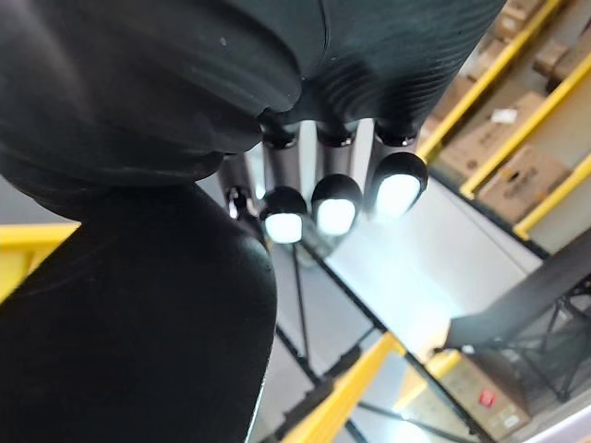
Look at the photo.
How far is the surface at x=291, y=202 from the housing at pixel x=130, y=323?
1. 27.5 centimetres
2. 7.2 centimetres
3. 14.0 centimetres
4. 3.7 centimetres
2
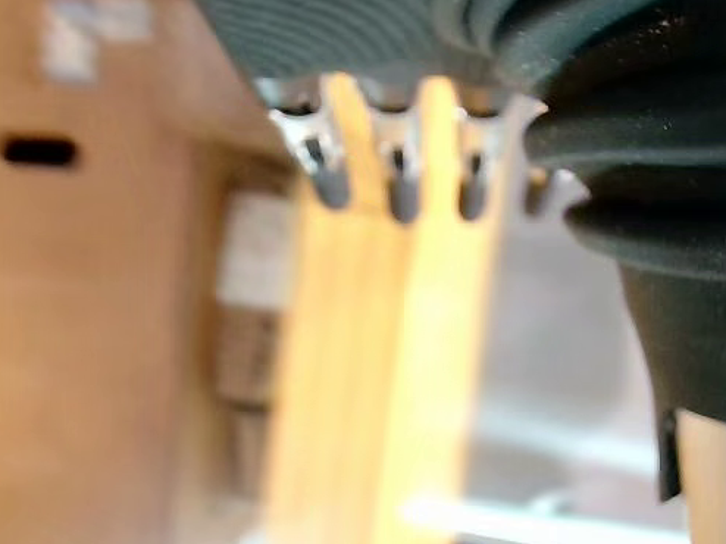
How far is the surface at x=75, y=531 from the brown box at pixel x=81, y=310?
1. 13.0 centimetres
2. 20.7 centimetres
2
